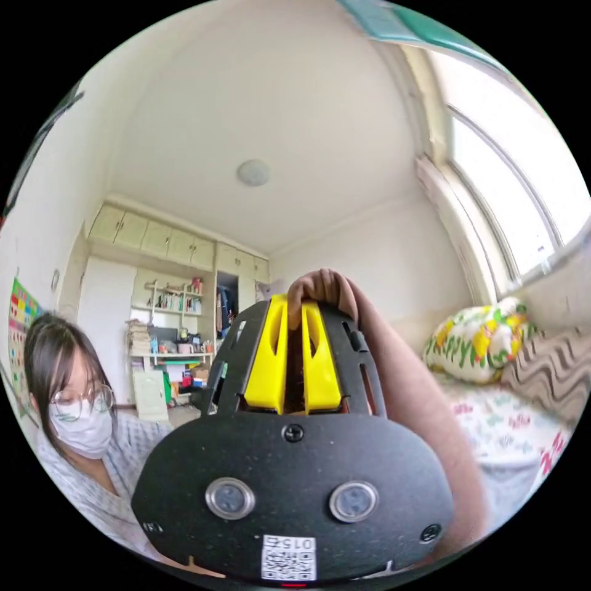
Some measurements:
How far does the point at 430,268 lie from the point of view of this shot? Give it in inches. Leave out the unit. 84.3
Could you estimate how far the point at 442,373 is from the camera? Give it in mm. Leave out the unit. 1226
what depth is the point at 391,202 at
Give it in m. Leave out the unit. 2.512
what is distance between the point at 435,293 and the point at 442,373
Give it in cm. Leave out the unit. 133.2
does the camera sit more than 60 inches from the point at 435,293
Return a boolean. true
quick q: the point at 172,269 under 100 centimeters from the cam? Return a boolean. false
